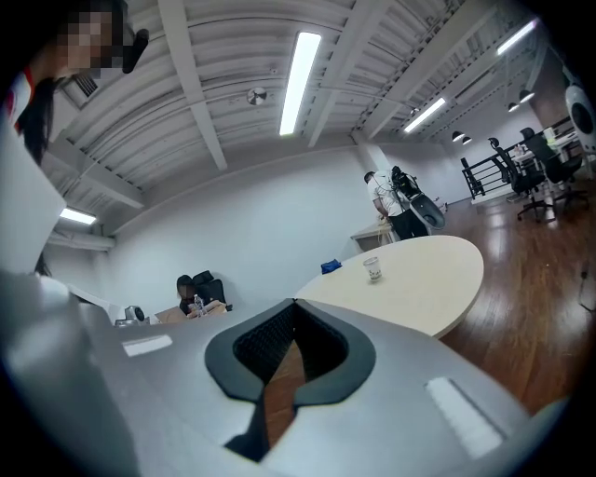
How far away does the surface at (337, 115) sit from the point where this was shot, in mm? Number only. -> 1972
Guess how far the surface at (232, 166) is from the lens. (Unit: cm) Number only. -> 197.4
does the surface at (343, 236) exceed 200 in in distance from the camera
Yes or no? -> no
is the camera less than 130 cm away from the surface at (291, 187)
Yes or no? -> no
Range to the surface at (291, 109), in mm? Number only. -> 1089
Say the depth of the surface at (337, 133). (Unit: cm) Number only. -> 250.9
